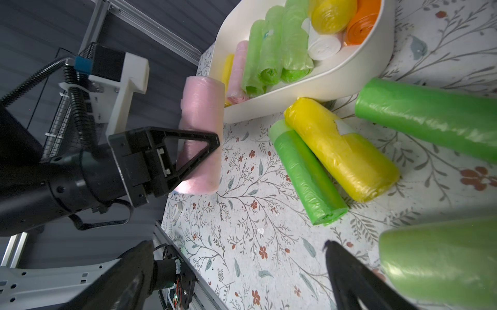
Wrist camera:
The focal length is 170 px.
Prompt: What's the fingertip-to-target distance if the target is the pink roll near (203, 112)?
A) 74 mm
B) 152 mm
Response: B)

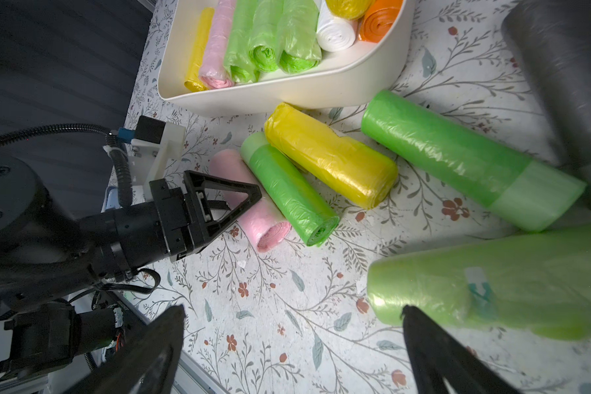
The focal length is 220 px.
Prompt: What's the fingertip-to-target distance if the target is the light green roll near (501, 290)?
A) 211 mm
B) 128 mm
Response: B)

